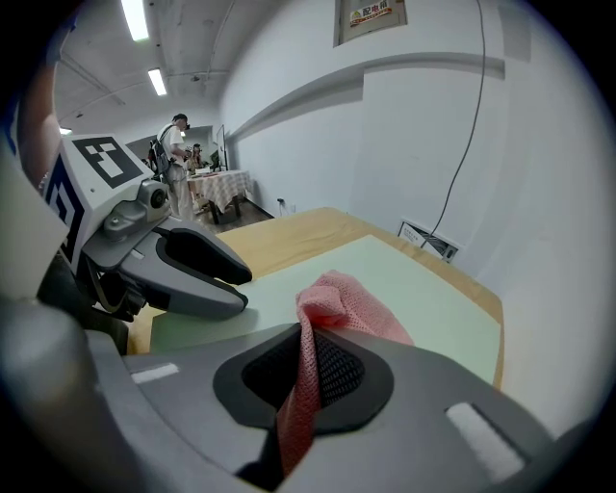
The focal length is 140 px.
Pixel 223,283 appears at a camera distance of 111 mm.
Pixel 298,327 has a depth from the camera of 97 mm.
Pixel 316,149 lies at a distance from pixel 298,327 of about 1249 mm.
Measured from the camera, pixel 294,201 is 1531 mm away.
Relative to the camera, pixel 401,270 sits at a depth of 172 mm.
